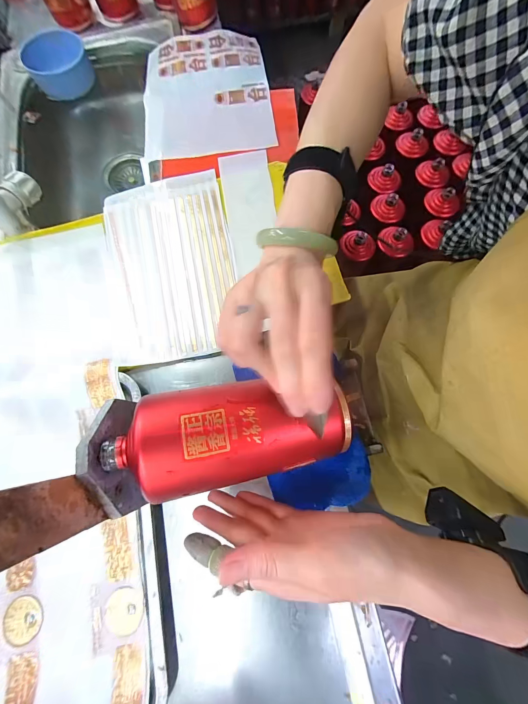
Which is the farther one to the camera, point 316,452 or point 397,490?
point 397,490

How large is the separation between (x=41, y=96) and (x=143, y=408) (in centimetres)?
67.7

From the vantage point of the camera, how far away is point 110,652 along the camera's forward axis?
28.2cm

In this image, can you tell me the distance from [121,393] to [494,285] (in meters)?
0.370

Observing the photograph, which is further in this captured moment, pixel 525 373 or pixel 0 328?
pixel 0 328

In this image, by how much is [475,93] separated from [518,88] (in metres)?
0.039

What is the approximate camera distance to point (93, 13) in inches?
22.10

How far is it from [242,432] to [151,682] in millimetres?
279

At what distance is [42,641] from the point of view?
287mm

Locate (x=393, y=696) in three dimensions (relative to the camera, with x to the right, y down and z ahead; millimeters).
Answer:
(120, 319, 265)

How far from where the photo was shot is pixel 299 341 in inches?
6.30

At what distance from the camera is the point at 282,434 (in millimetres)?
233

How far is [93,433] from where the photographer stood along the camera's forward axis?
0.226 m

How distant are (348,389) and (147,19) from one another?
0.815m

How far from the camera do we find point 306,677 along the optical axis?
30.3cm

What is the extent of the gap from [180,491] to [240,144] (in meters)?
0.618

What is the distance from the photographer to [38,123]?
0.528 m

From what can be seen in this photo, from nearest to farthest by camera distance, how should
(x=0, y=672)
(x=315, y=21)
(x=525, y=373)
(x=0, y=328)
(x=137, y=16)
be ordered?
1. (x=525, y=373)
2. (x=0, y=672)
3. (x=0, y=328)
4. (x=137, y=16)
5. (x=315, y=21)

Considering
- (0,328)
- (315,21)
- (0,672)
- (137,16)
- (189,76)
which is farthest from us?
(315,21)

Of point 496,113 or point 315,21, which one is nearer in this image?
point 496,113

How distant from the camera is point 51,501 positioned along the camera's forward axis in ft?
0.606

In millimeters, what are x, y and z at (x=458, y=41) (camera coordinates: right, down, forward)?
(123, -197, 181)

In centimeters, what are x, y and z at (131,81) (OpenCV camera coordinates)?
(-29.0, -59.3, 62.6)
